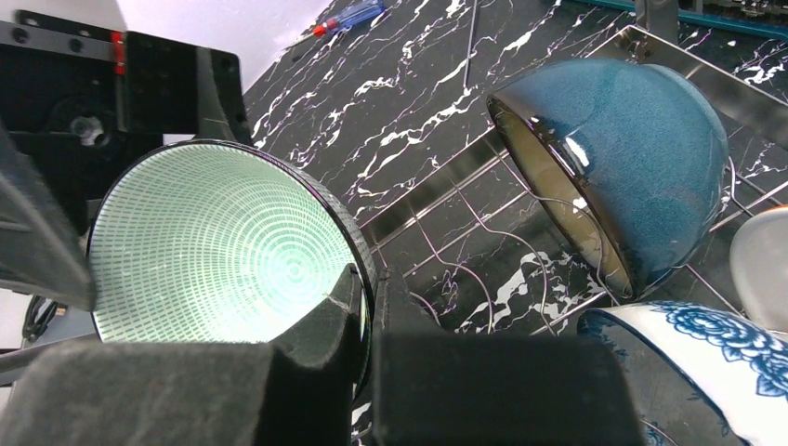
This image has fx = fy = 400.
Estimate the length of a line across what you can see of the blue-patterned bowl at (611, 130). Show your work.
Actual size ≈ 9.8 cm
Edges: (562, 62), (693, 252)
Apparent size = √((693 − 562)² + (252 − 62)²) = 231 px
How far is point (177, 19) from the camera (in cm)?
58.0
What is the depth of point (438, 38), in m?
0.466
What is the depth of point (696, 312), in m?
0.135
